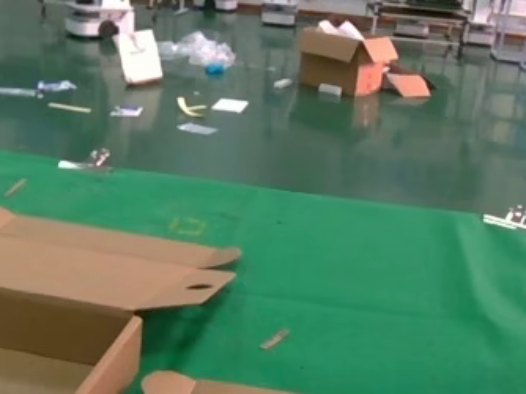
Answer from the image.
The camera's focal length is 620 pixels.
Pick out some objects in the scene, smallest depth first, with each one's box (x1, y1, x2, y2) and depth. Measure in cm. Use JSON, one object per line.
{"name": "open brown cardboard box", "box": [298, 27, 398, 96], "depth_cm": 445.6}
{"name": "clear plastic bag", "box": [157, 32, 236, 68], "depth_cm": 529.3}

